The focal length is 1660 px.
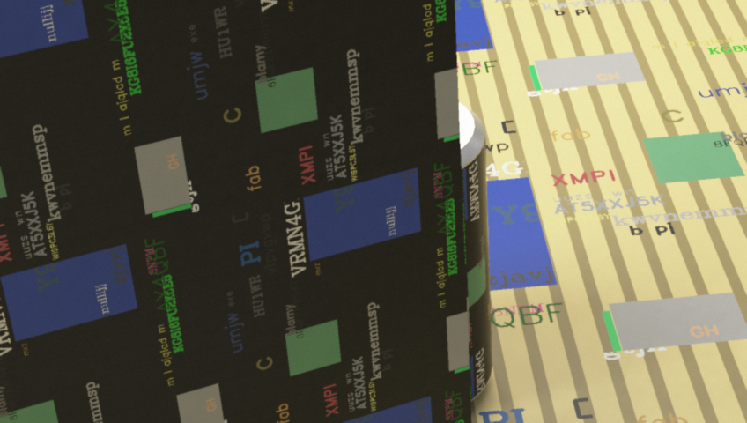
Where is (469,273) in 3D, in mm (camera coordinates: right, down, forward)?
(37, 24, 641)

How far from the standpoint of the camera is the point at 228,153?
0.501 metres

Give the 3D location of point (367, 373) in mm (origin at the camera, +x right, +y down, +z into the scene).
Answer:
(-2, 55, 567)

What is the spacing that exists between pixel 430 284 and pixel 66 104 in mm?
146

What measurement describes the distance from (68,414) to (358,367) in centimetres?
9.9

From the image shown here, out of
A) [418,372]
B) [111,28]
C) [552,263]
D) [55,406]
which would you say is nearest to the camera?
[111,28]

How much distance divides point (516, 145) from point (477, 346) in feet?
0.656

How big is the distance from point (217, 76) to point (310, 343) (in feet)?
0.357

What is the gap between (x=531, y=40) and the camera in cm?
93.1

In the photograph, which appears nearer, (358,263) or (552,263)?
(358,263)

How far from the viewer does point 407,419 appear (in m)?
0.585

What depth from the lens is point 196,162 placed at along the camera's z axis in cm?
49.8

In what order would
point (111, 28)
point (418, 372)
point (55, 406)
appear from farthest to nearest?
point (418, 372), point (55, 406), point (111, 28)

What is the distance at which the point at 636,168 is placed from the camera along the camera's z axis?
32.17 inches

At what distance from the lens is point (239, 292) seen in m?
0.529

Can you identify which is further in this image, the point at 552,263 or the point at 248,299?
the point at 552,263

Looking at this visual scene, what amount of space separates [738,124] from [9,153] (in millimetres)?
472

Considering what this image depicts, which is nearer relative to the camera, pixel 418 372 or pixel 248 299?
pixel 248 299

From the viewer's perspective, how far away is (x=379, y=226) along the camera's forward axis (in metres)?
0.536

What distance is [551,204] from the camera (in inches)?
31.33

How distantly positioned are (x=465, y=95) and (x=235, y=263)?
383 millimetres

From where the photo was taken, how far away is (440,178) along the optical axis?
53.4cm

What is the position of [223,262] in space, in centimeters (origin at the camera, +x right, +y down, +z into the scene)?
(-4.7, 1.6, 52.1)
